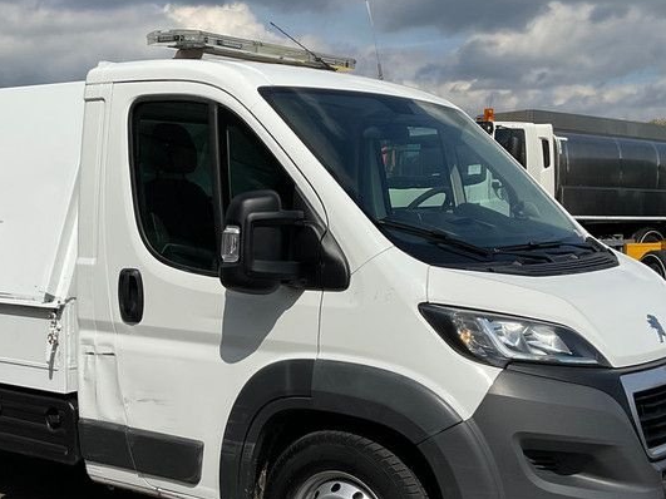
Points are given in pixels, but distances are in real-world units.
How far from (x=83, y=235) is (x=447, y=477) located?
213 centimetres

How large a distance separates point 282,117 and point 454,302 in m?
1.12

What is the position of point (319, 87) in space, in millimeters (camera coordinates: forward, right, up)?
(4954, -65, 730)

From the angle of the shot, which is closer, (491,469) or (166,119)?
(491,469)

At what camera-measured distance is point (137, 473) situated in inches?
195

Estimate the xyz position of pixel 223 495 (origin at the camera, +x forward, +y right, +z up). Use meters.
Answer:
(4.65, -0.47, -1.07)

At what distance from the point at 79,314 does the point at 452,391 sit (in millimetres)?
1988

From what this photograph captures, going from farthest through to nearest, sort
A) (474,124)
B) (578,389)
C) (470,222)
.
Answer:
(474,124) → (470,222) → (578,389)

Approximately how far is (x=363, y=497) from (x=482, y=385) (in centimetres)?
72

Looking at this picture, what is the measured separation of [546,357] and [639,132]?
29479 mm

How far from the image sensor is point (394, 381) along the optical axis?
4.11 m

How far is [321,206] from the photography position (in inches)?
172

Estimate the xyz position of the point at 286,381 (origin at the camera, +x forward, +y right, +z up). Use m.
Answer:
(4.38, -0.19, -0.54)

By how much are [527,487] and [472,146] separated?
1.98 m

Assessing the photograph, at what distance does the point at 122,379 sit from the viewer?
16.3 feet

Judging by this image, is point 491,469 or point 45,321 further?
point 45,321

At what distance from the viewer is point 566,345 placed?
13.3ft

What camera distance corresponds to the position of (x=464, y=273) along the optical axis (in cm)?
417

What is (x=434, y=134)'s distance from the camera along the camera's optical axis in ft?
17.1

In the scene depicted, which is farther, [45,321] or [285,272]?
[45,321]

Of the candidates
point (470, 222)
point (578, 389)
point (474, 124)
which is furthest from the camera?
point (474, 124)

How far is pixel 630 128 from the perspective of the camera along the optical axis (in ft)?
107

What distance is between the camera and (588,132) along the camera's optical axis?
28271 mm
